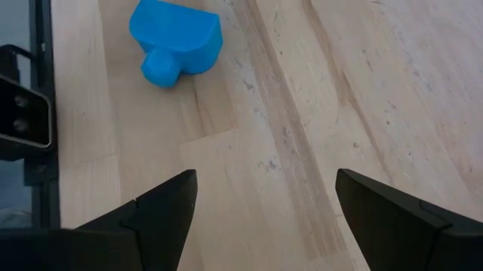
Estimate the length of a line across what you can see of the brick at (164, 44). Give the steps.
Physical size ≈ 6.2 cm
Edge pixels: (133, 37), (217, 57)
Size in the image = √((217 - 133)² + (57 - 37)²) = 86 px
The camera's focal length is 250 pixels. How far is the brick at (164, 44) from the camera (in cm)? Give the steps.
Depth = focal length · physical size / size in the image = 250 · 6.2 / 86 = 18.0 cm
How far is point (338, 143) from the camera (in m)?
0.180
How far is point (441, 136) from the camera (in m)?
0.178
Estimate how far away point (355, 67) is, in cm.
19.9
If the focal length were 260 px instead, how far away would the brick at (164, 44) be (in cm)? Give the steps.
Depth = focal length · physical size / size in the image = 260 · 6.2 / 86 = 18.7 cm
